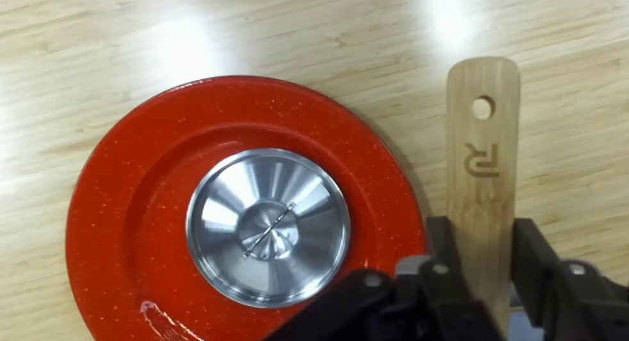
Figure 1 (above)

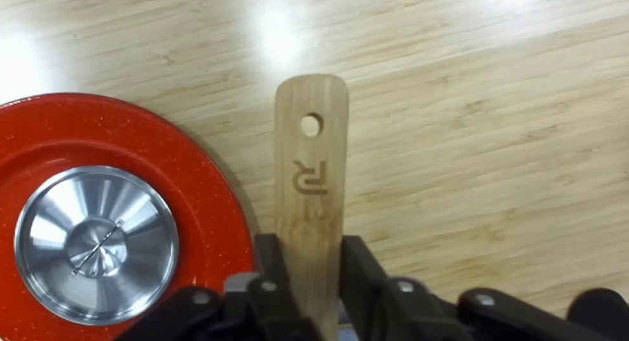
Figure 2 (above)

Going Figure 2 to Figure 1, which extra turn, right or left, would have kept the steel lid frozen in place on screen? right
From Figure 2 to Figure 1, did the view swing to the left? yes
